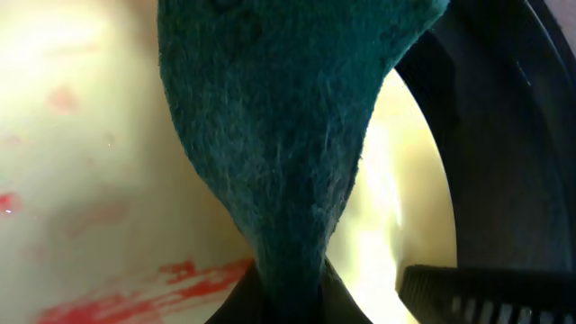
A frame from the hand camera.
### Where along the depth axis is the pale yellow plate @ (x=81, y=135), counting from the camera?
Maybe 8.5 cm.

### How far into the scene is the spot at pixel (x=255, y=155), counting from the camera?
About 6.7 cm.

### Can you tell me which is farther away, the spot at pixel (x=490, y=20) or the spot at pixel (x=41, y=71)?
It's the spot at pixel (x=490, y=20).

### How far from the camera would you say the spot at pixel (x=536, y=112) is?
That's 18.0 cm.

